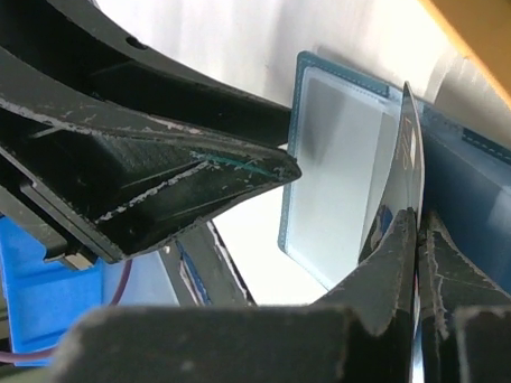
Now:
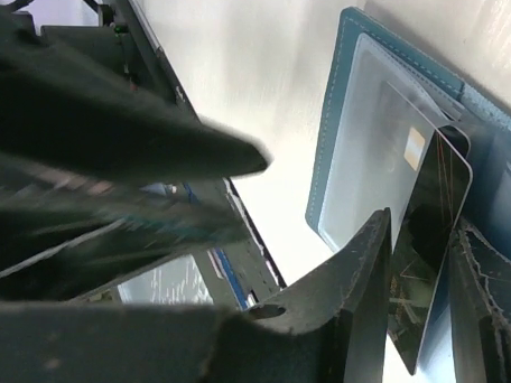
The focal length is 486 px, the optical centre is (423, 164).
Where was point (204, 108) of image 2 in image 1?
hidden
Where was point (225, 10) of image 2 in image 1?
hidden
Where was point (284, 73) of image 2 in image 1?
hidden
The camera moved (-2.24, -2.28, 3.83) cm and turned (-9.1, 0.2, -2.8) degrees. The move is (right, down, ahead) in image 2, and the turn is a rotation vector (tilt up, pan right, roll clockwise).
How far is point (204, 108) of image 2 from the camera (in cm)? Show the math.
Same point in image 1: hidden, so can't triangulate
Depth by eye ~ 32.6 cm
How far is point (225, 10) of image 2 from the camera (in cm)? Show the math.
Same point in image 1: hidden, so can't triangulate
Depth by eye ~ 27.0 cm
